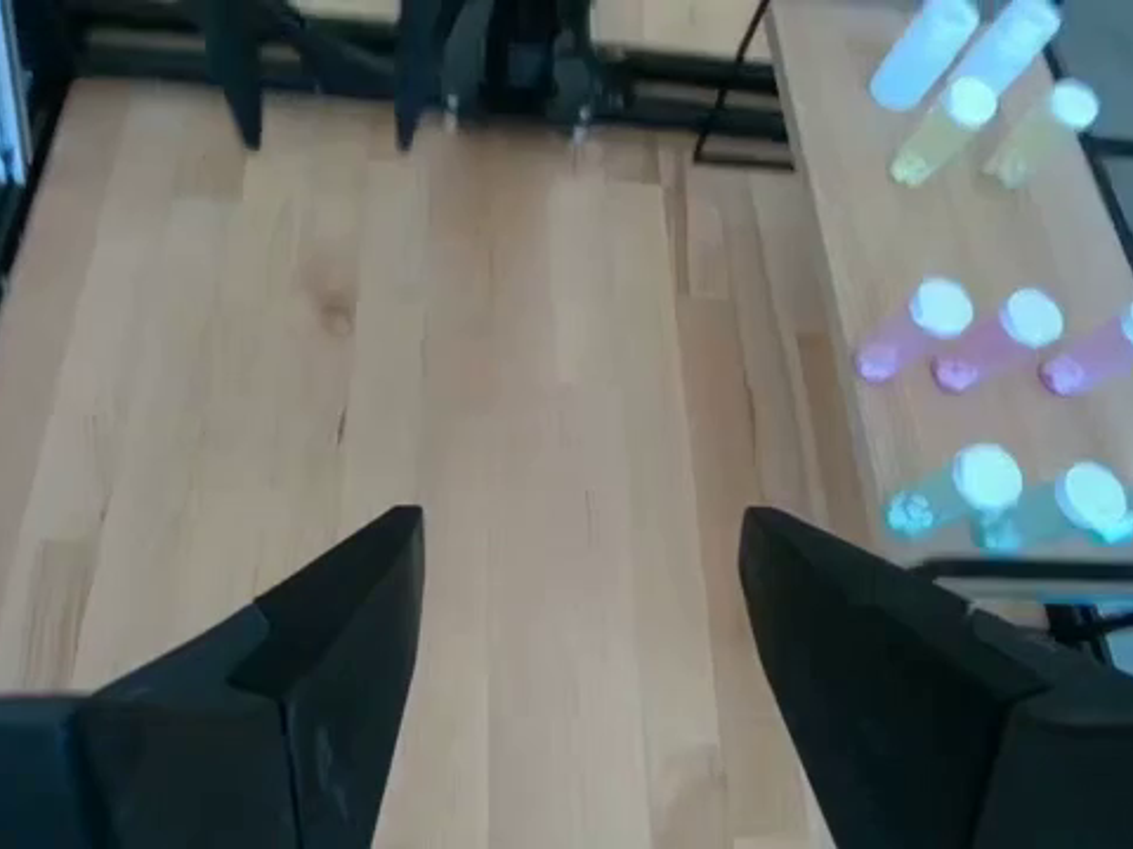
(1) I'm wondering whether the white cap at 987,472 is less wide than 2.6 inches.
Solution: yes
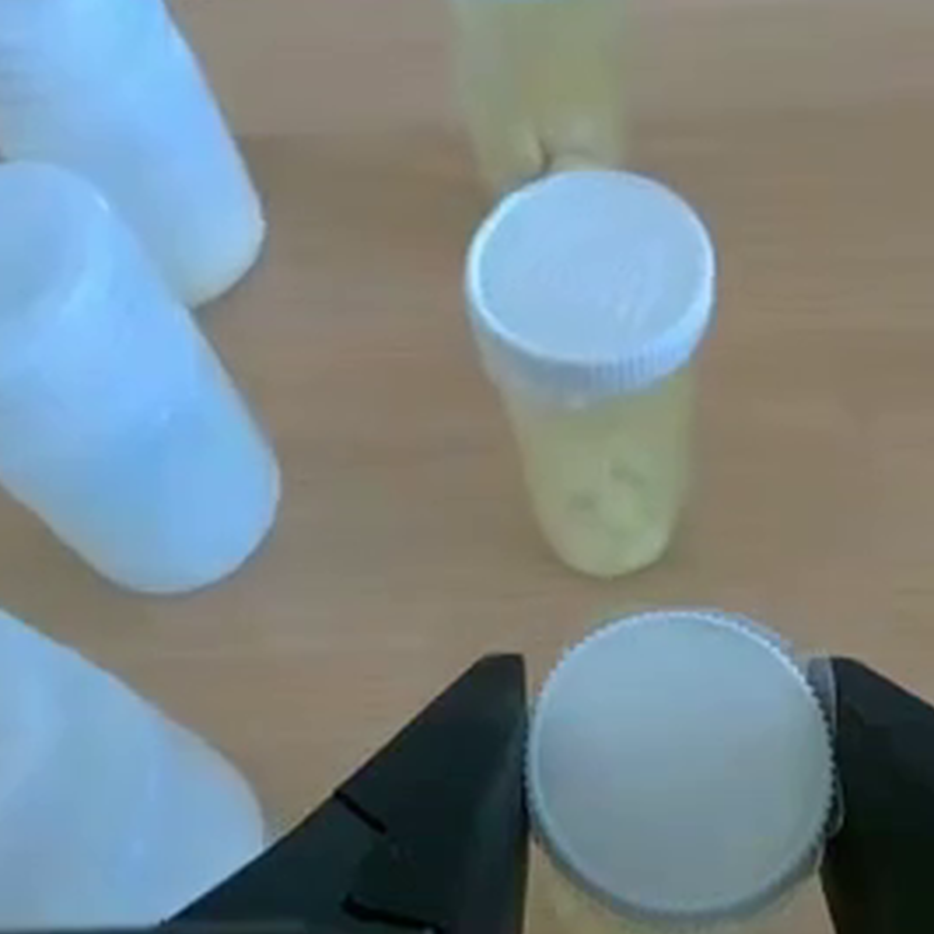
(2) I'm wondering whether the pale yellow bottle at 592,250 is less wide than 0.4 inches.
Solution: no
